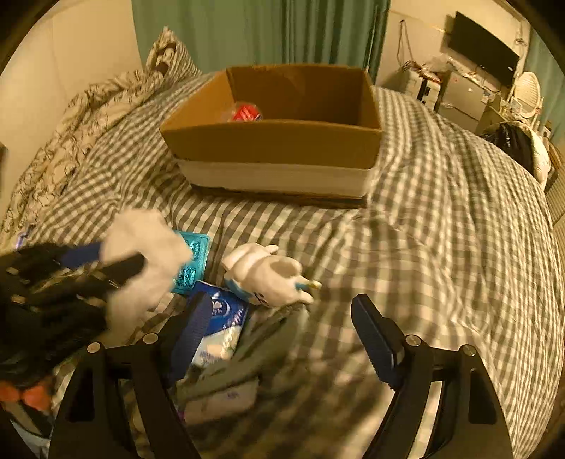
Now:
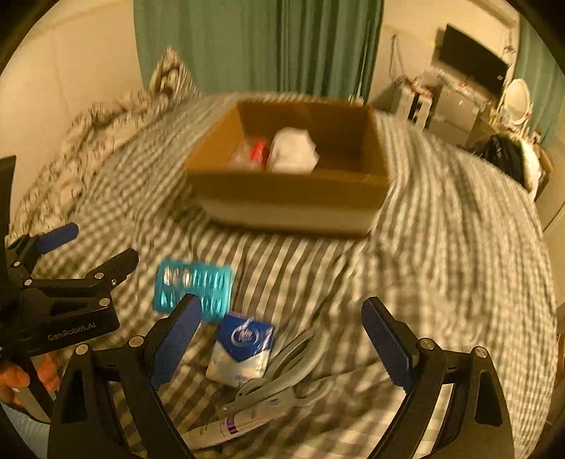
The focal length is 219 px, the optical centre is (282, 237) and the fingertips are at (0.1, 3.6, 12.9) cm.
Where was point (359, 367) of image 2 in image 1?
[340, 354]
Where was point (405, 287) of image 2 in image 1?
[403, 261]
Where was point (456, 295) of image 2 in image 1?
[462, 277]
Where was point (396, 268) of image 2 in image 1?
[393, 239]
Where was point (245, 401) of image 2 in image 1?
[206, 387]
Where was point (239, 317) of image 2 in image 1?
[211, 288]
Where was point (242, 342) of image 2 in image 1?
[212, 314]
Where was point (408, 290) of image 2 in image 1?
[407, 264]
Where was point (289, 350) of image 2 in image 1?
[262, 330]
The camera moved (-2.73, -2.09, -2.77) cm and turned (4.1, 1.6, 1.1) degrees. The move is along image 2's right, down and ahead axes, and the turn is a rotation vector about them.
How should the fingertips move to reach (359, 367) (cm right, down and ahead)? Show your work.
Match in image 1: (340, 354)
Lens distortion: too large to triangulate
Depth ≈ 15.5 cm
Right of the camera ≈ 6.7 cm
Down from the camera ≈ 11.2 cm
Offset = (right, down, depth) - fingertips = (6.7, 11.2, 15.5) - (0.1, 3.6, 12.9) = (6.6, 7.6, 2.6) cm
Would closing now pinch that exact spot? no
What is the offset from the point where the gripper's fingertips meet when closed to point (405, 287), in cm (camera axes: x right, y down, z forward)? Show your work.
Match in image 1: (403, 261)
Lens distortion: too large to triangulate
Depth ≈ 18.8 cm
Right of the camera ≈ 12.2 cm
Down from the camera ≈ 5.0 cm
Offset = (right, down, depth) - fingertips = (12.2, 5.0, 18.8) - (0.1, 3.6, 12.9) = (12.1, 1.4, 5.9) cm
Would closing now pinch that exact spot? no
